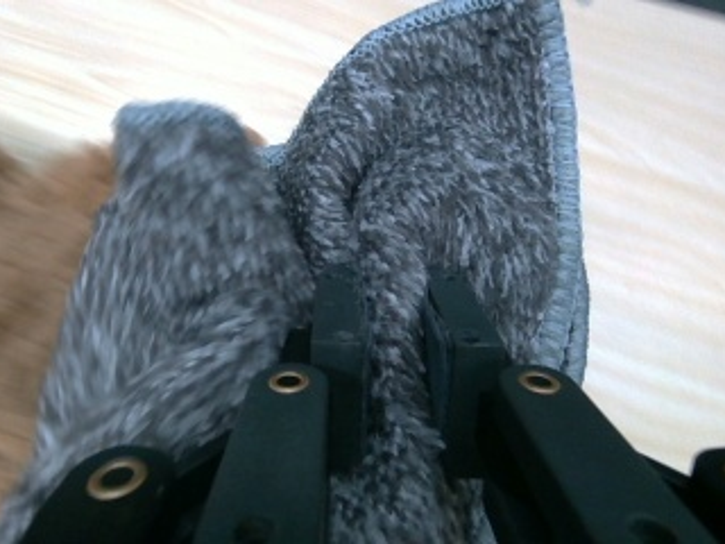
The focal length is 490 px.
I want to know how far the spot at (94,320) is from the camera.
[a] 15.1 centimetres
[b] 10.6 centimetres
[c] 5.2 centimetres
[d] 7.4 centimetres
b
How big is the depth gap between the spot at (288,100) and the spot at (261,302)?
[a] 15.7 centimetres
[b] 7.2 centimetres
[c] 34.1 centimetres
a
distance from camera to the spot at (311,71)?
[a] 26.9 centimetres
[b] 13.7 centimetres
a
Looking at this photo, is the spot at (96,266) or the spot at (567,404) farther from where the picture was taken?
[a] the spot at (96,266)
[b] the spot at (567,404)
a
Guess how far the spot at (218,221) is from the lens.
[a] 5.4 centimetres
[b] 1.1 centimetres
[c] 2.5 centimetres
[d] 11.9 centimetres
d
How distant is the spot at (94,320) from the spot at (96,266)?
1.4 centimetres
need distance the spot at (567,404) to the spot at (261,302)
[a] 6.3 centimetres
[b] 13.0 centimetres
a
